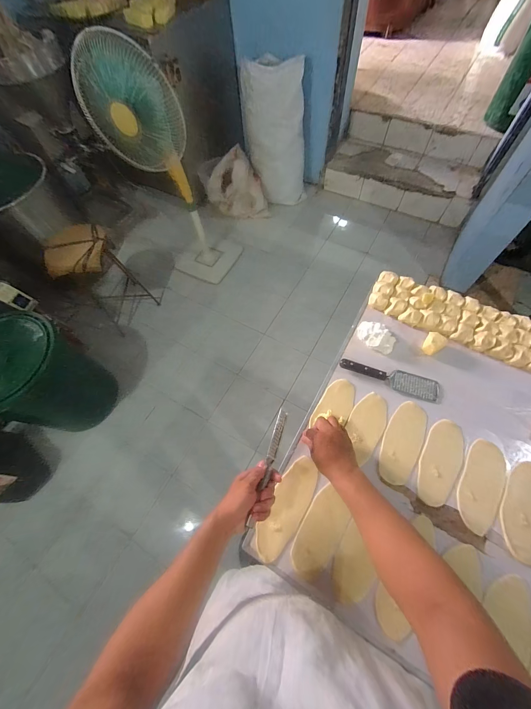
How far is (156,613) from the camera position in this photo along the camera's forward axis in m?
0.366

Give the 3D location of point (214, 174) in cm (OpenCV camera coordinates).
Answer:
(-38.1, -133.8, 201.9)

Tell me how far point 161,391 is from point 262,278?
3.247 ft

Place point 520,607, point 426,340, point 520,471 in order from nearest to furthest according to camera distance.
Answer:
point 520,607 → point 520,471 → point 426,340

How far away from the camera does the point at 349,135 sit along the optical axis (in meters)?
2.073

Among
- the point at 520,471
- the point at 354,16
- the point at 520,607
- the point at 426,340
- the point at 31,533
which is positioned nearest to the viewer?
the point at 520,607

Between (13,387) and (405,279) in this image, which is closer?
(405,279)

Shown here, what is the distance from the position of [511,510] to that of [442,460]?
0.138m

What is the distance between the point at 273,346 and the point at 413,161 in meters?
1.859

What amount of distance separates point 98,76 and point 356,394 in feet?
4.625

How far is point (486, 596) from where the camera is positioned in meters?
0.474

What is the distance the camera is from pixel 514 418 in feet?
2.009

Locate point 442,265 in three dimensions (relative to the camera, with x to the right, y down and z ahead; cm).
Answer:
(112.8, -56.7, 172.5)

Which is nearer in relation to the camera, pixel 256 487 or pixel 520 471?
pixel 256 487

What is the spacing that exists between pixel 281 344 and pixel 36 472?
56.60 inches

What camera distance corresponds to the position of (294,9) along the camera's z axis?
1.542 meters

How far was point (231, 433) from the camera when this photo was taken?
1474 millimetres

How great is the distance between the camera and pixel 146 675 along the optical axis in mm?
332

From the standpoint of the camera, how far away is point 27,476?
1343 mm

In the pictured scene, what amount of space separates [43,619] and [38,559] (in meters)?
0.240

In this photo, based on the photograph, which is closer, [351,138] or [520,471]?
[520,471]

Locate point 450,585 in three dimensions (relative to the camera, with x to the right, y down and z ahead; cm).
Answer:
(22.0, 27.4, 32.4)

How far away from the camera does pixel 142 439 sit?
1469mm
